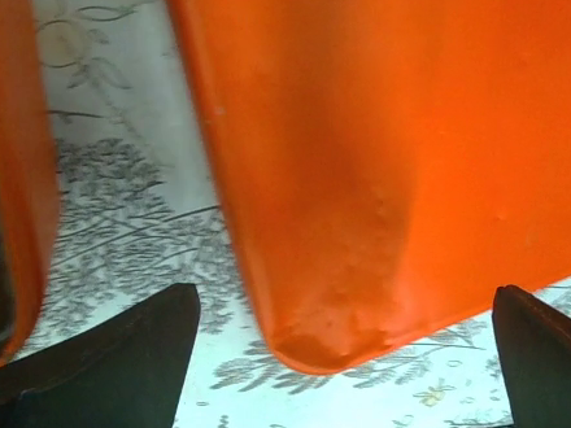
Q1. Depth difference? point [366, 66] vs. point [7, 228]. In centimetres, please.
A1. 6.3 cm

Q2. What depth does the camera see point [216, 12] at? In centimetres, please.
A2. 14.6 cm

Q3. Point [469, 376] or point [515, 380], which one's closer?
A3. Point [515, 380]

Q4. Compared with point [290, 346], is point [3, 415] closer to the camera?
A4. Yep

